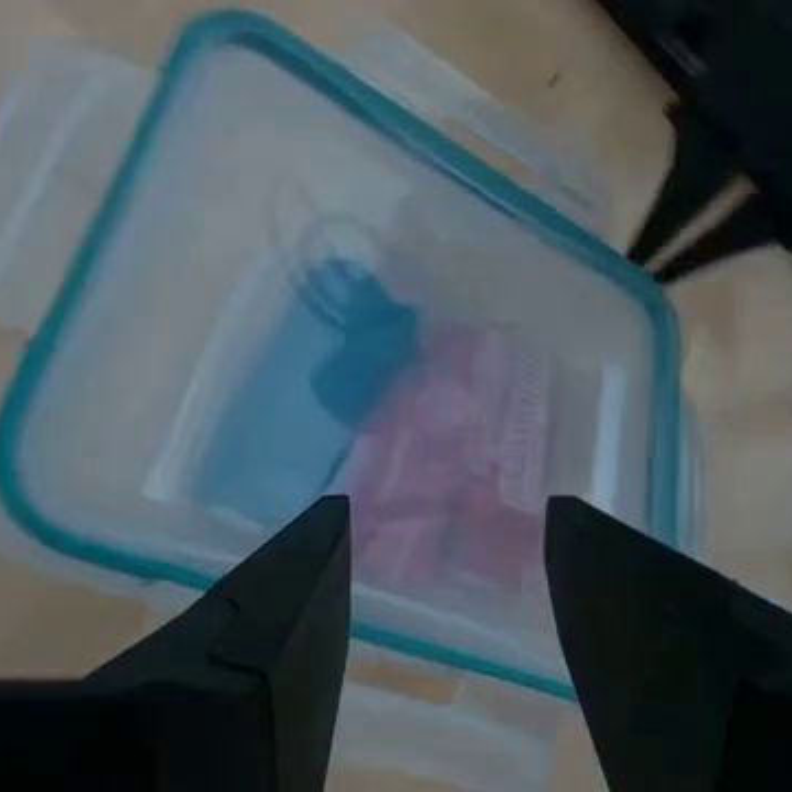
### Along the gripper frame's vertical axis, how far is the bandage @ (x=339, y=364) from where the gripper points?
3.5 centimeters down

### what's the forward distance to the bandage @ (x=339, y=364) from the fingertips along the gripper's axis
20.0 centimeters

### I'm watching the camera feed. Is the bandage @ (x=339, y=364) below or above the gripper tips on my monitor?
Above

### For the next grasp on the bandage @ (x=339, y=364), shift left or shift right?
Left

